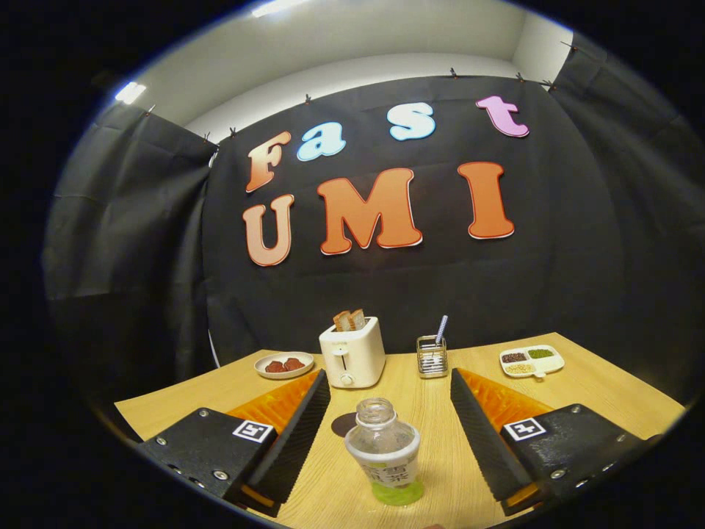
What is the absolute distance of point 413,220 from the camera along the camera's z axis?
70.9 cm

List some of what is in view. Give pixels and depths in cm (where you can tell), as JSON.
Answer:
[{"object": "desk", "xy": [429, 411], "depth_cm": 32.0}, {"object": "pale wooden table", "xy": [598, 385]}, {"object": "uncapped clear plastic bottle", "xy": [382, 451]}, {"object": "cream toaster", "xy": [352, 353], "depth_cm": 47.8}]

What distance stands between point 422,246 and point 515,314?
1.241ft

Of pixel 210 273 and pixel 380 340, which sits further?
pixel 210 273

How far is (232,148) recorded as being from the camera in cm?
119.6

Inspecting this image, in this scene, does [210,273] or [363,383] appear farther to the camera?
[210,273]

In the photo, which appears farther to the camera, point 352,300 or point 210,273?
point 210,273

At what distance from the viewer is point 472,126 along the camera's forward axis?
0.655m

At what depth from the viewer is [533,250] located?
575 millimetres

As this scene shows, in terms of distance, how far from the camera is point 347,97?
2.943 ft

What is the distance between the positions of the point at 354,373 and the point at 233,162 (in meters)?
1.347

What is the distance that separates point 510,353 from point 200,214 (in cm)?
155.0

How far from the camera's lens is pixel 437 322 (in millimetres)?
681

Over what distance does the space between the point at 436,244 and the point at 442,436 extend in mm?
581

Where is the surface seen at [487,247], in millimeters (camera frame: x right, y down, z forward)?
(396, -63, 630)

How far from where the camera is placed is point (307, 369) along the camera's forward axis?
0.608 meters

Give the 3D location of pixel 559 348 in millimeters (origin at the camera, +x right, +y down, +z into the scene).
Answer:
(527, 252, 415)

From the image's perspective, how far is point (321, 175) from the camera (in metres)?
0.857
